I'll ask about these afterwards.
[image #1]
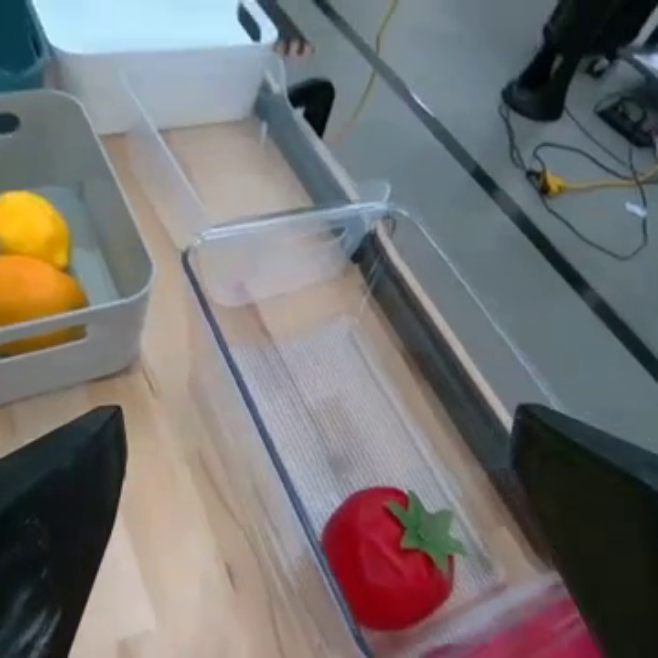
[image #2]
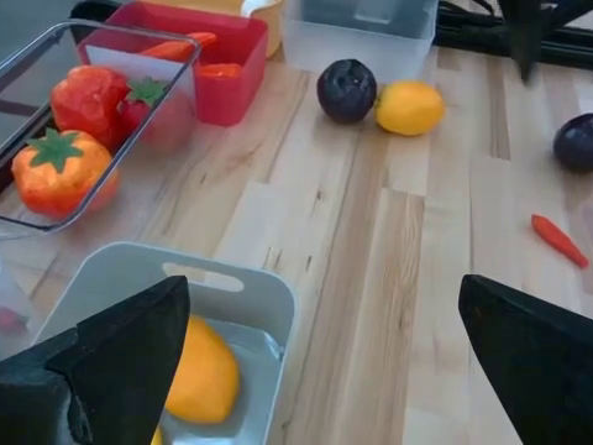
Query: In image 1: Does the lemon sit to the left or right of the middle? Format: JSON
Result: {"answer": "left"}
